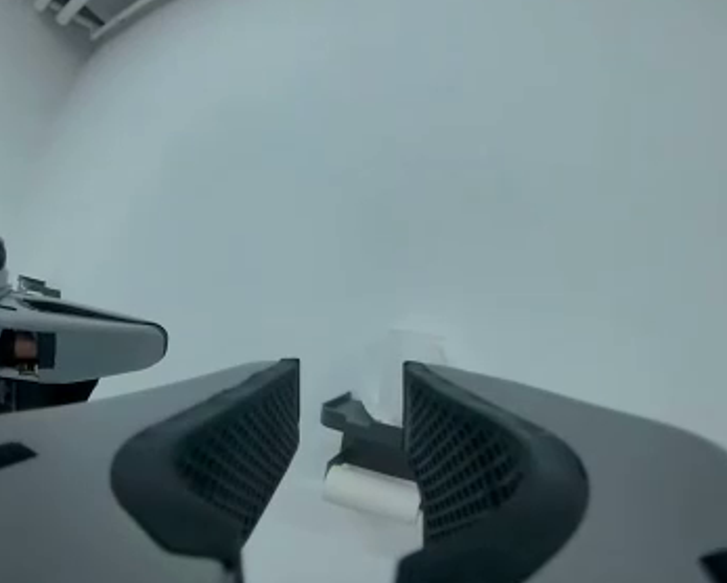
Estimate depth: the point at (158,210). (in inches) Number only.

26.3

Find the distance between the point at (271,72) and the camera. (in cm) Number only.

60.8

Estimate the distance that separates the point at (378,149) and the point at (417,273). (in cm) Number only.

21.8

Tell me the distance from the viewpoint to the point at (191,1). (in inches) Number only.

33.9

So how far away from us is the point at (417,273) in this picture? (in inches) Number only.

17.4

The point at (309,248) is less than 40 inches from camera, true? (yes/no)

yes

